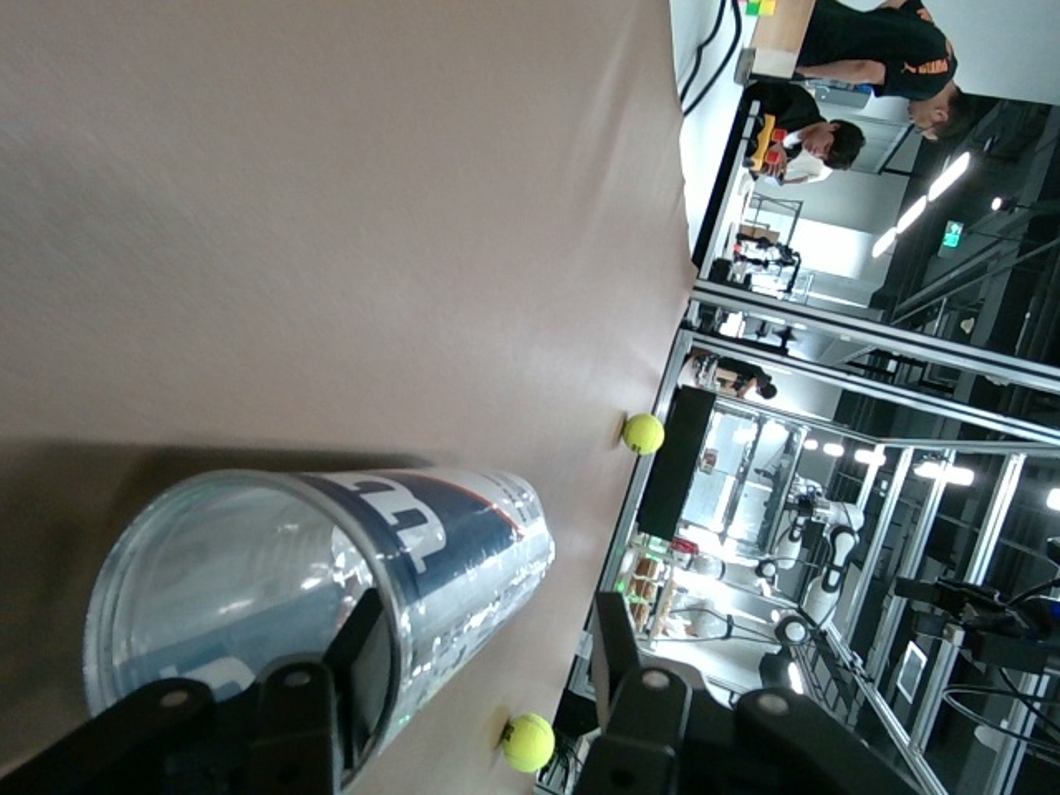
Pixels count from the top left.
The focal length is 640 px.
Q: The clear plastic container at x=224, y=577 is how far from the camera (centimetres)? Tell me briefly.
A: Estimated at 18.1 cm.
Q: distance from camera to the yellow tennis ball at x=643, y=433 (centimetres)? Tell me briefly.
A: Approximately 104.4 cm.
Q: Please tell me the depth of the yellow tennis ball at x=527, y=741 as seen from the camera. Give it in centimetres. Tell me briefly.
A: Roughly 81.8 cm from the viewpoint.
